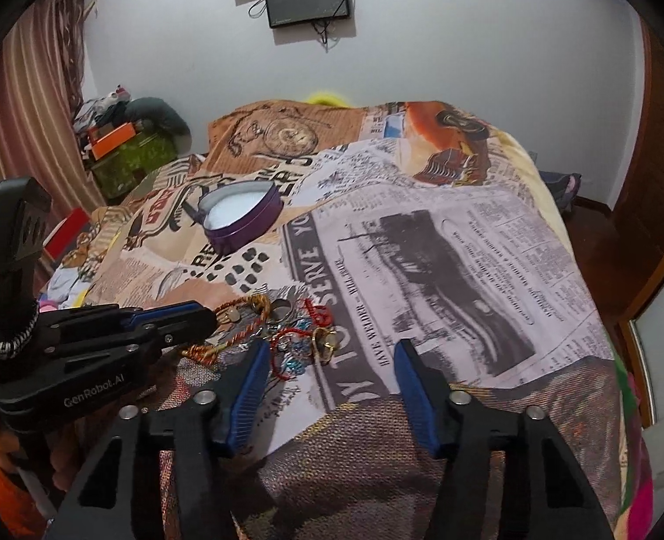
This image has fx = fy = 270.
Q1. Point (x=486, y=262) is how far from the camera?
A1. Roughly 0.211 metres

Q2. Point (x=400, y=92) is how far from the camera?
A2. Roughly 1.138 metres

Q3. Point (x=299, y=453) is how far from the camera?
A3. Roughly 0.083 metres

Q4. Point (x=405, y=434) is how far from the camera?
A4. Roughly 0.094 metres

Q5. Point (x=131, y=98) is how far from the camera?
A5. Roughly 1.177 metres

